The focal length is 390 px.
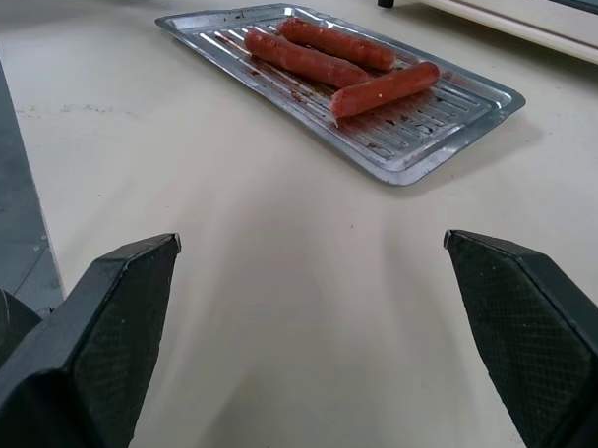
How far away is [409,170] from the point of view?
19.0 centimetres

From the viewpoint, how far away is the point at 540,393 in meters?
0.066

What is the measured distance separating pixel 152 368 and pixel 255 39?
0.233 metres

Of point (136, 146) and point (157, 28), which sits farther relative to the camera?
point (157, 28)

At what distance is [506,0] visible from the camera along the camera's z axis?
292 millimetres

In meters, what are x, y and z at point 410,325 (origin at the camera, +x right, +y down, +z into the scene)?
(0.037, 0.034, 0.128)

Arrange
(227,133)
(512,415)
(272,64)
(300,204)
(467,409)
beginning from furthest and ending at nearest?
(272,64), (227,133), (300,204), (467,409), (512,415)

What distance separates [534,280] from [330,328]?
0.224ft

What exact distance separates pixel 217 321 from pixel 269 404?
3.1cm

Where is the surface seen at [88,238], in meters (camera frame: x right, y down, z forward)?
(-0.079, 0.005, 0.144)

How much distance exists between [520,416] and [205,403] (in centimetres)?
7.5

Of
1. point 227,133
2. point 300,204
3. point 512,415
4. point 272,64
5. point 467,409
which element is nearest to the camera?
point 512,415

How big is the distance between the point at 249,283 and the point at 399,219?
0.072m

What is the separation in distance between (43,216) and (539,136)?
0.269 meters

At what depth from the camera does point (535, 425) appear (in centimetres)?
6.8

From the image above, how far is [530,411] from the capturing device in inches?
2.72

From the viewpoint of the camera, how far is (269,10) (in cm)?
34.3

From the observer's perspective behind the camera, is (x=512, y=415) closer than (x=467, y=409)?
Yes

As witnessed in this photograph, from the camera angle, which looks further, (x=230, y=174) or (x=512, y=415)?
(x=230, y=174)

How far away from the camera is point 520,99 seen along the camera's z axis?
0.246 m

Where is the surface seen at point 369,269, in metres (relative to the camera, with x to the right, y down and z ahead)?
(0.026, 0.017, 0.146)

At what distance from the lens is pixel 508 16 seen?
0.300 m

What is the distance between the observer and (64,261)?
13.4 cm
